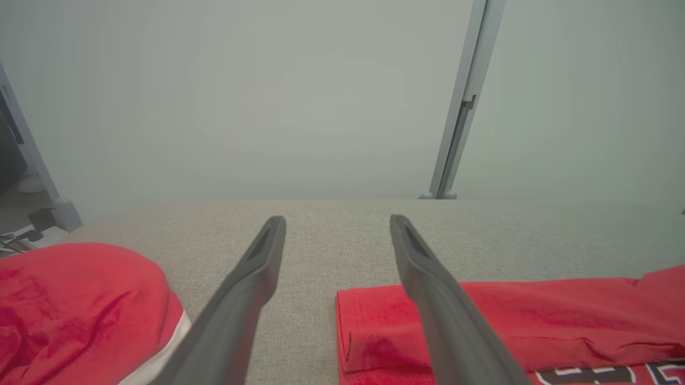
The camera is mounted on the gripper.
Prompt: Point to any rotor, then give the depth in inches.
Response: Not in frame.

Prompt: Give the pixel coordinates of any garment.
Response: (535, 321)

